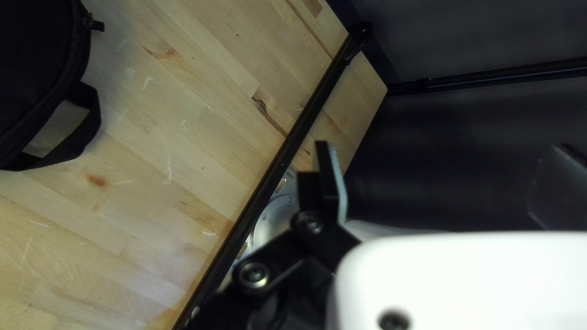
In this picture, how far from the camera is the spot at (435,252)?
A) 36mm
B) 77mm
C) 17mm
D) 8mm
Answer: B
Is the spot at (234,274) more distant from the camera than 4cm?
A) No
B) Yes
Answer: B
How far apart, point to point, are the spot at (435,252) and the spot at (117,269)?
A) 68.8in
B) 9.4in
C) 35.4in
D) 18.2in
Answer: D
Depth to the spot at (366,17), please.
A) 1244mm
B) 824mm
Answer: B
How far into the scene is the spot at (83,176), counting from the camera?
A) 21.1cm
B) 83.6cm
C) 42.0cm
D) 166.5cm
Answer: C
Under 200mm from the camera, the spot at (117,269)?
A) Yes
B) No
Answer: B
